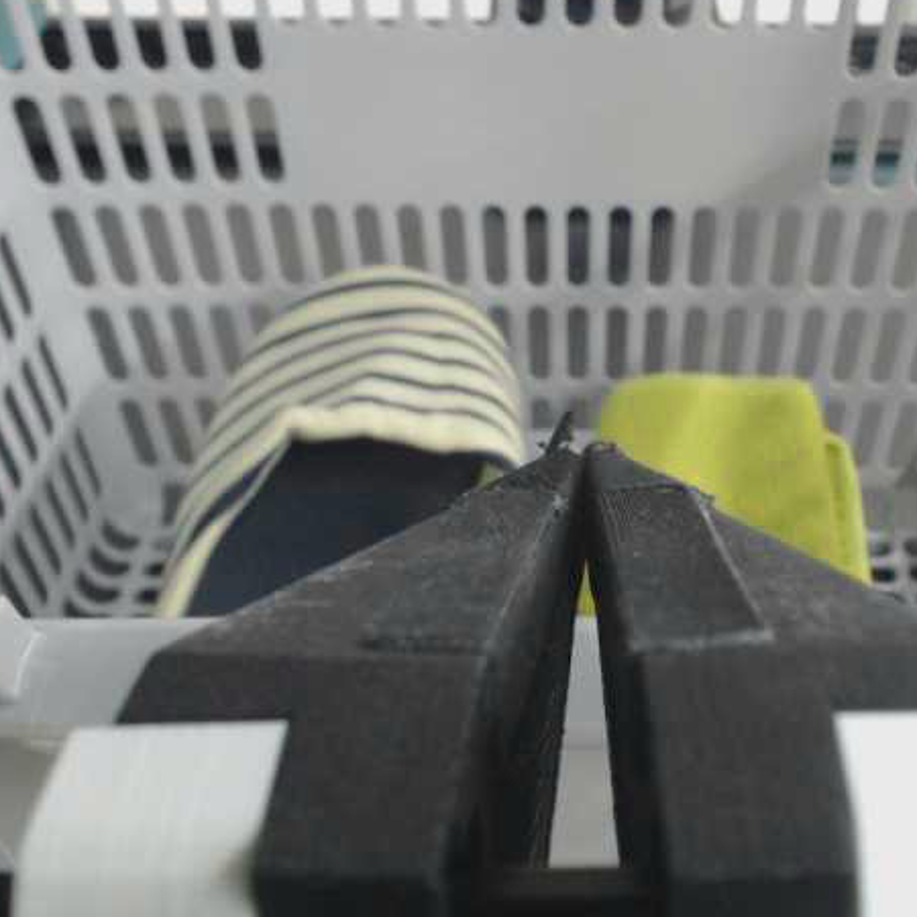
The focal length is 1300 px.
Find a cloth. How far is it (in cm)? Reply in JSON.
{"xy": [746, 459], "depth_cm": 43.3}
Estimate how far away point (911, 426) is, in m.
0.537
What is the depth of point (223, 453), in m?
0.398
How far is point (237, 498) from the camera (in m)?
0.388
